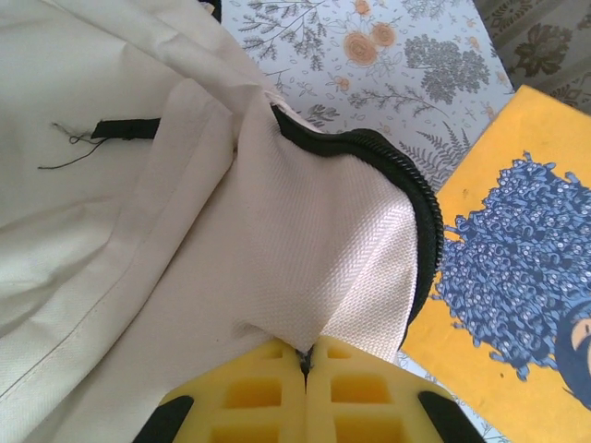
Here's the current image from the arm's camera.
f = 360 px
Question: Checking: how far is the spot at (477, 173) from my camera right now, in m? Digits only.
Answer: 0.179

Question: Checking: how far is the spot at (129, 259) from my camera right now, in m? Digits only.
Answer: 0.234

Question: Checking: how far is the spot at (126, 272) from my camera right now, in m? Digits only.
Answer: 0.230

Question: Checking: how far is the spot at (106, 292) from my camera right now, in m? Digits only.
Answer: 0.227

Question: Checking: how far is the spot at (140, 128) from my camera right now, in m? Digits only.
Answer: 0.276

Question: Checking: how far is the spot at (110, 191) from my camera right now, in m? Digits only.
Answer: 0.269

